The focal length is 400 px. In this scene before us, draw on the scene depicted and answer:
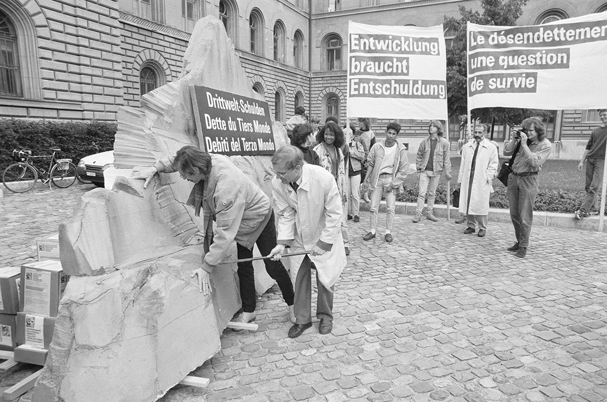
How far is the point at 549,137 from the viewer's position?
90.3ft

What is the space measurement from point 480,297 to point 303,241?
88.5 inches

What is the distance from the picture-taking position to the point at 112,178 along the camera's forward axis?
12.0 feet

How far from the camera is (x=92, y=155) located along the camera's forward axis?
10.8m

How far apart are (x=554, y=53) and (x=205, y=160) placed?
701 centimetres

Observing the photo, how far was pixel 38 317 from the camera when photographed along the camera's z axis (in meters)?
2.97

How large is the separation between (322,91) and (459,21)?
1243cm

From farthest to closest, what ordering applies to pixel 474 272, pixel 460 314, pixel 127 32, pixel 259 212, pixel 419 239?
pixel 127 32
pixel 419 239
pixel 474 272
pixel 460 314
pixel 259 212

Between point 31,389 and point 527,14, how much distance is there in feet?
107

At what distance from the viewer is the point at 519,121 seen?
70.2ft

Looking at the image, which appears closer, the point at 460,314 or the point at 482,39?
the point at 460,314

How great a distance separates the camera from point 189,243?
3.49 metres

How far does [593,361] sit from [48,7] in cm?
1656

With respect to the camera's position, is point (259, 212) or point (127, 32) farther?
point (127, 32)

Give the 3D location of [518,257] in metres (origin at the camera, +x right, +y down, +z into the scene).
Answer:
(3.07, 0.81, 5.70)

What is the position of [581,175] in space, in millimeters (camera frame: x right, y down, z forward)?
(10129, -929, 14523)

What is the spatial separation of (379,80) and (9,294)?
679 centimetres

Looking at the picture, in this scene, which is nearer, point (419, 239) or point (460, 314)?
point (460, 314)

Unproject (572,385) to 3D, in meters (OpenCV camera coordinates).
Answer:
(1.89, 1.30, 2.81)

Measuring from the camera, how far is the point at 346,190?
6082mm

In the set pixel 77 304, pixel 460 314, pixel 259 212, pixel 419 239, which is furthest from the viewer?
pixel 419 239

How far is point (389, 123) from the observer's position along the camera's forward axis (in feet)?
22.1

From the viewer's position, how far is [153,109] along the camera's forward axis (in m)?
3.67
